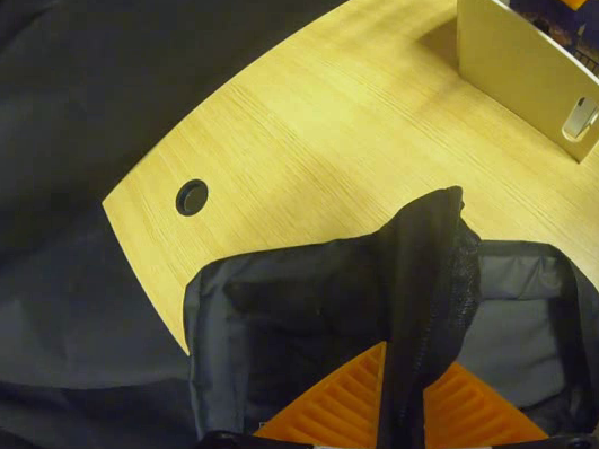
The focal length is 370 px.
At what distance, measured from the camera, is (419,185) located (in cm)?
39.9

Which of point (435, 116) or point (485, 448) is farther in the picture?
point (435, 116)

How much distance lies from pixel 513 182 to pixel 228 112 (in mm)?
426

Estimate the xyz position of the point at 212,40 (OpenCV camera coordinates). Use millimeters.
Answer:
(-138, -285, 437)

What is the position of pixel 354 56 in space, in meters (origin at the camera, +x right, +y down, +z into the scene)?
(0.072, -0.290, 0.492)

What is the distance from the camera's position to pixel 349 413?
0.308ft

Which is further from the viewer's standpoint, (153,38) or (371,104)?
(371,104)

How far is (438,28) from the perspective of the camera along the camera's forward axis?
464mm

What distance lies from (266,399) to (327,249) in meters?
0.188

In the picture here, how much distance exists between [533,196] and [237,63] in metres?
0.484

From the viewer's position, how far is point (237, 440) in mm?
76

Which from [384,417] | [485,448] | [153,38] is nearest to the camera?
[485,448]

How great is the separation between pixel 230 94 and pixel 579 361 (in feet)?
2.056

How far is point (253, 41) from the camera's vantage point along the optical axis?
0.492 meters

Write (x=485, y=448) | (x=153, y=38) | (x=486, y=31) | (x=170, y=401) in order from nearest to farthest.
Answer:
(x=485, y=448)
(x=486, y=31)
(x=153, y=38)
(x=170, y=401)

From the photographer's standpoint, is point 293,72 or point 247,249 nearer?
point 247,249

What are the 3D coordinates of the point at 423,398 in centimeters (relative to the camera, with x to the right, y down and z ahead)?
(3.5, 6.3, 9.7)

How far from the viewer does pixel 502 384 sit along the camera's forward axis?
28.3 centimetres

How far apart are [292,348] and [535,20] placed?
0.460 meters

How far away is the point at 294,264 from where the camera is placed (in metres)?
0.374

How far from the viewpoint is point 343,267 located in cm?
36.4

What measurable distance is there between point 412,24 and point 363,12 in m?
0.096

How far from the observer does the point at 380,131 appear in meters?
0.438
